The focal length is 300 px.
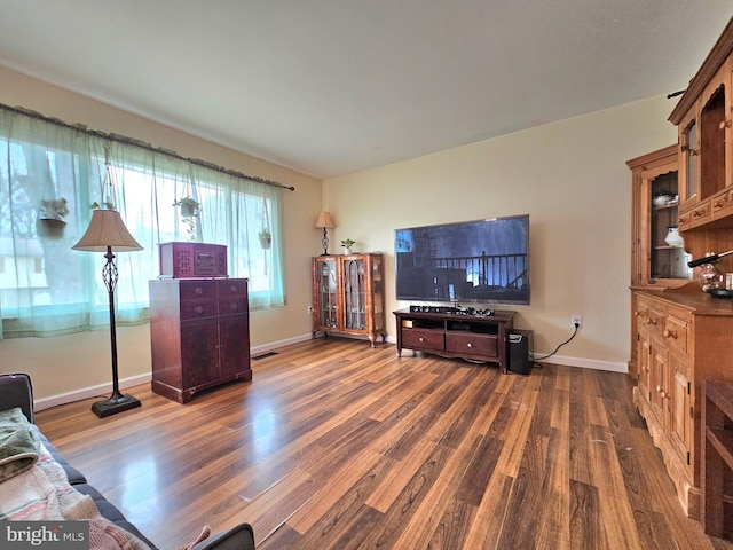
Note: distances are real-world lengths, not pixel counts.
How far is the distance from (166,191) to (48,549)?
3005 millimetres

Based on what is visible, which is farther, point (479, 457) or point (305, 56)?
point (305, 56)

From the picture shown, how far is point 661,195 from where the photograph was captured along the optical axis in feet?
7.83

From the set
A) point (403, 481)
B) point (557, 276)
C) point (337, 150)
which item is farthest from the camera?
point (337, 150)

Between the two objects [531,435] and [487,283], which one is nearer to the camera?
[531,435]

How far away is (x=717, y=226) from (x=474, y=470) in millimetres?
1851

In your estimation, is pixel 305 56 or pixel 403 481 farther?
pixel 305 56

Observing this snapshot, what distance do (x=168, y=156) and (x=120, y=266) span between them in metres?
1.12

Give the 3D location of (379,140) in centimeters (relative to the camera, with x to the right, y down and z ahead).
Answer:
(15, -150, 338)

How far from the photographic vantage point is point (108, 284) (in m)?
2.30

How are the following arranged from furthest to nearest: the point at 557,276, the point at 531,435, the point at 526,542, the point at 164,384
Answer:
the point at 557,276 > the point at 164,384 > the point at 531,435 > the point at 526,542

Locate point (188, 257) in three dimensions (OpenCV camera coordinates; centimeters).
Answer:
(-150, -15, 257)

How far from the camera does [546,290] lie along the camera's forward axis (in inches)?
122

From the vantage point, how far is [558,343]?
9.99ft

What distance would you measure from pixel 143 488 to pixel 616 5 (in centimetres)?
348

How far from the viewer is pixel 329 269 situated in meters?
4.36

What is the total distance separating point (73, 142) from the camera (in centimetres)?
237

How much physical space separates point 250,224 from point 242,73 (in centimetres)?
175

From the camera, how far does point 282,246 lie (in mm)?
4027

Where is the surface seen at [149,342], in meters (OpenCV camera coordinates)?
(-2.00, 0.62, 2.80)

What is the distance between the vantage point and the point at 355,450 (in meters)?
1.68

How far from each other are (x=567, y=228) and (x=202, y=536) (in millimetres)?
3456

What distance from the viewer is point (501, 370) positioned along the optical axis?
287 centimetres
